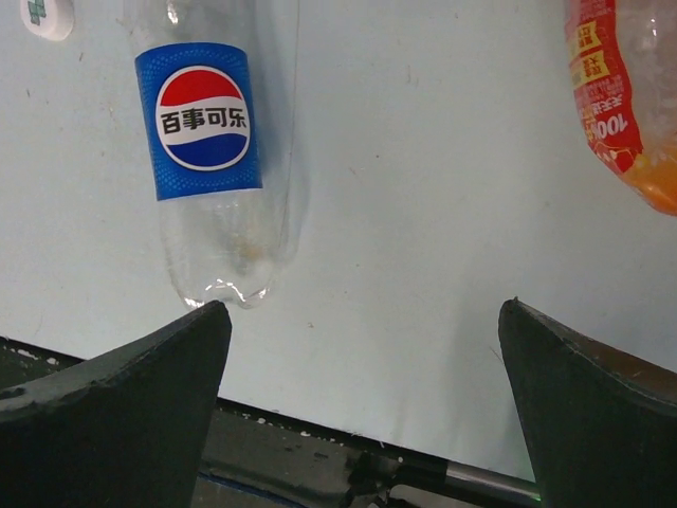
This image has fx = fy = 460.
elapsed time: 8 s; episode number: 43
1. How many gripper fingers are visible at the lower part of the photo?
Two gripper fingers are visible.
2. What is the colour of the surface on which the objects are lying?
The surface is white.
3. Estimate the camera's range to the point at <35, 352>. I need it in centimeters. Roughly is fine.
37 cm
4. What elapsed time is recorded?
8 s
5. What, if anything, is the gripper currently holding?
Nothing.
